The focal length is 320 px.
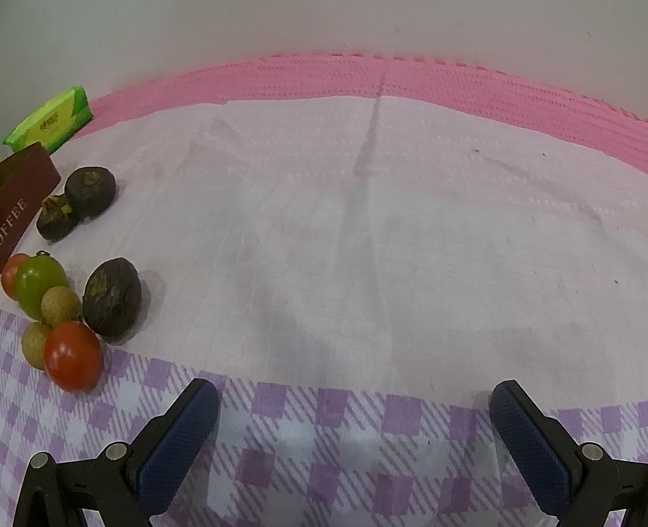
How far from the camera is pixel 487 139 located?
0.697 feet

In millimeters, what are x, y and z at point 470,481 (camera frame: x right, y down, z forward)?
(49, 74, 83)

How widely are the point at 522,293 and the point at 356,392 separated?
89mm

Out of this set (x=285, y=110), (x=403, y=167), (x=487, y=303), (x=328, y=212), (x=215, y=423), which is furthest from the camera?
(x=285, y=110)

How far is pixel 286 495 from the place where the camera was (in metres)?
0.087

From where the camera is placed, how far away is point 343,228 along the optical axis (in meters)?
0.157

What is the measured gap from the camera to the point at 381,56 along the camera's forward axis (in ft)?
1.113

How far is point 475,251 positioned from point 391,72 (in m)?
0.258

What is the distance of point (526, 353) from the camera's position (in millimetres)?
110

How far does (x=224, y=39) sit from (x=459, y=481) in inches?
19.74

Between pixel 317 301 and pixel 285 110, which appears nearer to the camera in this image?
pixel 317 301

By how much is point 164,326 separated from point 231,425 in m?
0.057

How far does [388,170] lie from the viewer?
0.185 metres

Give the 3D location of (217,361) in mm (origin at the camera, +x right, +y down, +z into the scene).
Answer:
(-43, 38, 120)

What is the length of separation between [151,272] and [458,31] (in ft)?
1.349

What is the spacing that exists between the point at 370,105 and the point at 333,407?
0.765 feet

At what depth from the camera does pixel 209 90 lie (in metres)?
0.311

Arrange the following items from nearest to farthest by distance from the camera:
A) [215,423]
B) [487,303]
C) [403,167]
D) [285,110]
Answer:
1. [215,423]
2. [487,303]
3. [403,167]
4. [285,110]

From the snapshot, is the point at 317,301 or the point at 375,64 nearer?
the point at 317,301

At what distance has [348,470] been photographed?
0.294ft

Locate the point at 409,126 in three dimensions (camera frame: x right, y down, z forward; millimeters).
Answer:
(61, -103, 220)

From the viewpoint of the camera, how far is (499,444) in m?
0.089

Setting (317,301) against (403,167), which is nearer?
(317,301)
